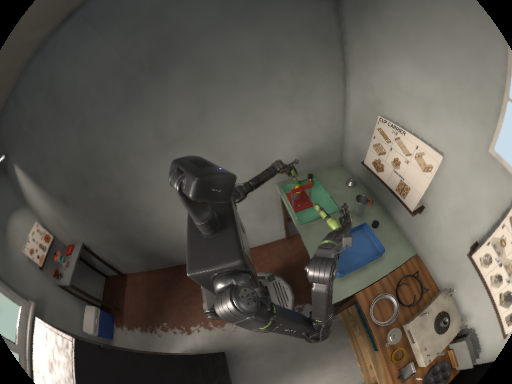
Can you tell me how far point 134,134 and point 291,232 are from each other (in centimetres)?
167.6

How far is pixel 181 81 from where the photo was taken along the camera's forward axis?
2.428 feet

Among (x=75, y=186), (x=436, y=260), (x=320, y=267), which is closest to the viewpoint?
(x=320, y=267)

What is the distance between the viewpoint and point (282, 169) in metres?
0.989

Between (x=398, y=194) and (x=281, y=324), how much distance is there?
0.785m

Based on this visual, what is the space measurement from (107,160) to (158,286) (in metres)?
1.527

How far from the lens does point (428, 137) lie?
1.572 ft

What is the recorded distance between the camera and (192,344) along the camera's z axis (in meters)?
1.136

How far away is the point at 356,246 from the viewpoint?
0.819m

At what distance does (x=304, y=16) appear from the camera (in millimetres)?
598

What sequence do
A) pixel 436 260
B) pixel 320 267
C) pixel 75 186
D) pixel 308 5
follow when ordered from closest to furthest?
pixel 320 267, pixel 436 260, pixel 308 5, pixel 75 186

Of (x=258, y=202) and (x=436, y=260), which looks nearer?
(x=436, y=260)

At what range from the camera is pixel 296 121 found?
3.411 ft

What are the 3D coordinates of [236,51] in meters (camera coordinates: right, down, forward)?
(-0.100, -0.722, 0.701)

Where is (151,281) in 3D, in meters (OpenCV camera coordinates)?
(-1.272, 1.089, 1.692)

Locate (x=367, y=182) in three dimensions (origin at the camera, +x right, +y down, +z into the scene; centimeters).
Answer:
(78.5, -6.7, 107.0)

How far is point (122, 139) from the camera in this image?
0.834 m

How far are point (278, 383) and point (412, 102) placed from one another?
2029mm

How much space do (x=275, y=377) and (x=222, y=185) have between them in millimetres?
1600

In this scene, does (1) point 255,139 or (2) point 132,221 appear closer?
(1) point 255,139

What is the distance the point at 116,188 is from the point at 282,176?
50.02 inches

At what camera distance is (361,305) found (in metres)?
0.595

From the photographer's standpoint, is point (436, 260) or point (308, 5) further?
point (308, 5)
